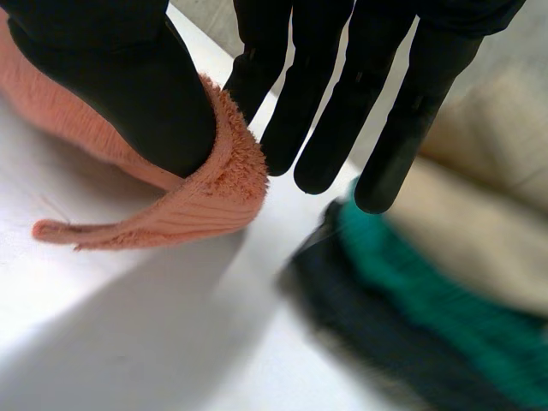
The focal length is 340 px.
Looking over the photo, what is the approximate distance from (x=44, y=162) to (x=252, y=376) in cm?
21.0

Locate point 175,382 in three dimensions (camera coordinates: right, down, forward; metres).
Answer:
(-0.055, 0.104, 0.194)

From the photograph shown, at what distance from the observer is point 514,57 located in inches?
20.86

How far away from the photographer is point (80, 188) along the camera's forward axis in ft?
0.799

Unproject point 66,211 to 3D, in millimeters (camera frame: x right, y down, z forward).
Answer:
(-138, 6, 225)

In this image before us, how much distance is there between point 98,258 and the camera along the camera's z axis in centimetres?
21.7

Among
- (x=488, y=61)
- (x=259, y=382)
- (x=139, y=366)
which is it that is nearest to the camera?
(x=139, y=366)

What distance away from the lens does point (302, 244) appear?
368mm

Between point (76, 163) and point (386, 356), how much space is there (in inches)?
10.74

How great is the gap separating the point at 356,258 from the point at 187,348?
5.05 inches

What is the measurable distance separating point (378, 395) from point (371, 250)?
13.7cm

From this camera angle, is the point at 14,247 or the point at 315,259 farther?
the point at 315,259

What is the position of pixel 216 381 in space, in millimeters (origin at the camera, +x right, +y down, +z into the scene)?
(-34, 111, 208)

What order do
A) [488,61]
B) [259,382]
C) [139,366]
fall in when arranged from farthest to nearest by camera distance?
[488,61], [259,382], [139,366]

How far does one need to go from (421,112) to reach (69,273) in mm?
204

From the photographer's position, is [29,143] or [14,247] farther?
[29,143]

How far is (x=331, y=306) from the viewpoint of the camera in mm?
253

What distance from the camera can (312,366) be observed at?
0.262 m

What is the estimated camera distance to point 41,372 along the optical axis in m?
0.160

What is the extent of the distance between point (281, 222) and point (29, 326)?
0.815 feet

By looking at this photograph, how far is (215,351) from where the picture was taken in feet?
0.726

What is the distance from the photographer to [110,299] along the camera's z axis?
203 mm

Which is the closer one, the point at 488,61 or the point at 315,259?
the point at 315,259
